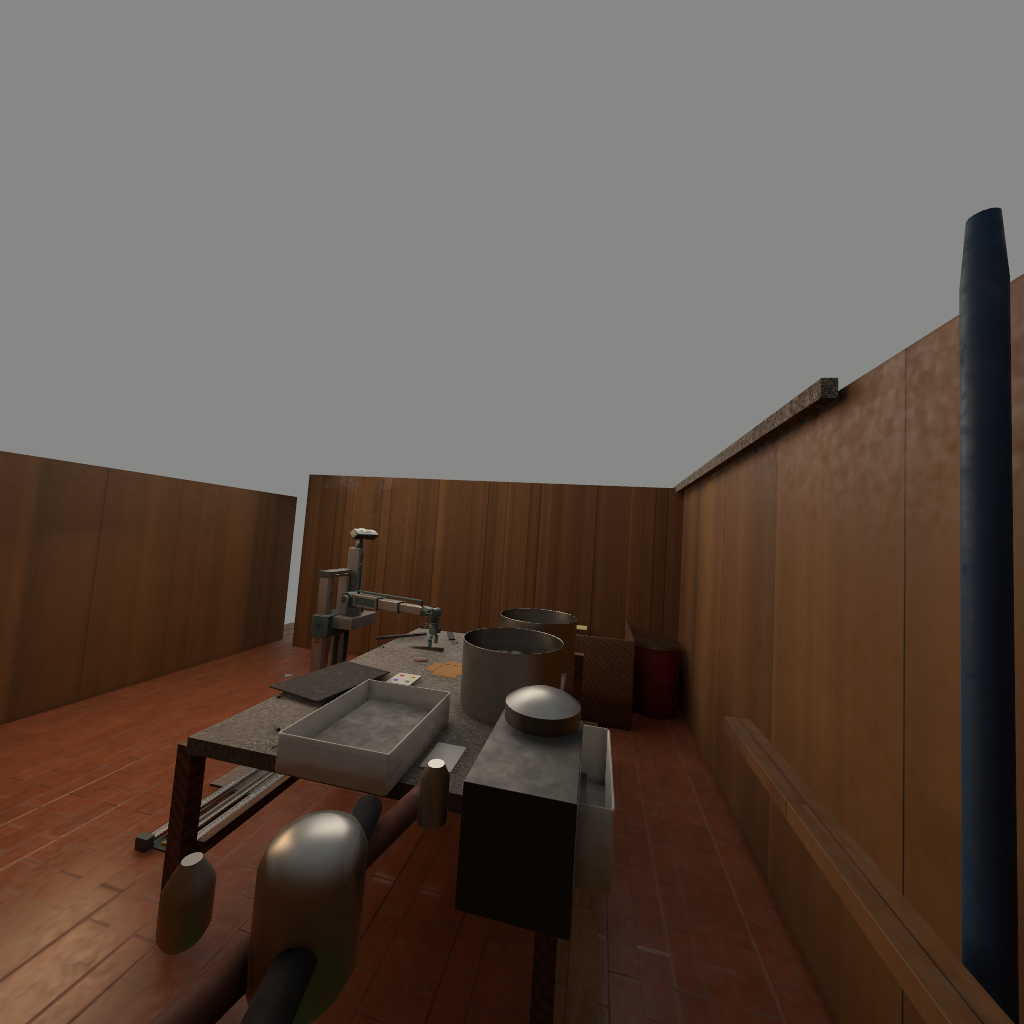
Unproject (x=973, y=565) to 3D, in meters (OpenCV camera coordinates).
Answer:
(0.729, 0.085, 0.635)

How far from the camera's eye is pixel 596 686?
11.892ft

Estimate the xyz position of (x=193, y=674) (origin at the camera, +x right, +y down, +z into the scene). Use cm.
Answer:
(-328.8, 167.7, 414.9)

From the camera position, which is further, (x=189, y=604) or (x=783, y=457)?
(x=189, y=604)

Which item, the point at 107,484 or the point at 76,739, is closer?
the point at 76,739

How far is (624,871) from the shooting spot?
2014 millimetres

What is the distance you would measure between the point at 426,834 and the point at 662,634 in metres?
3.08

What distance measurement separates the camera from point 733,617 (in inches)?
105.07

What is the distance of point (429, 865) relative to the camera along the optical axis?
197.0 centimetres

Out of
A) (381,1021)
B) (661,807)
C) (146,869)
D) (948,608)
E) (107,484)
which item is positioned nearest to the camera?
(948,608)

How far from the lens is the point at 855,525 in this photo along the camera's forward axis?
4.768ft

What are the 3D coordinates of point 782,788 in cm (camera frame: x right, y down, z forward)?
(62.8, 64.2, 93.3)

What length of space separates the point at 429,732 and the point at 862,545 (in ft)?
5.72

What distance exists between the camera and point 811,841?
782 millimetres

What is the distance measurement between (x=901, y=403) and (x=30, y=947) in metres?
3.58

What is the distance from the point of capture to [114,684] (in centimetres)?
365.0

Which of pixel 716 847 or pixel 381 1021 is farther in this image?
pixel 716 847

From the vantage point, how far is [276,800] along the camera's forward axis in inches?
92.78

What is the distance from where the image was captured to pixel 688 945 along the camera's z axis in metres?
1.66

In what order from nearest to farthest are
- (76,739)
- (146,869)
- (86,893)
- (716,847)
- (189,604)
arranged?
(86,893), (146,869), (716,847), (76,739), (189,604)

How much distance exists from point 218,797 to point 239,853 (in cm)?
49.8

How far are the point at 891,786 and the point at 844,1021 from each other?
918 mm

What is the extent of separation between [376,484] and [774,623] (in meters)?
4.55
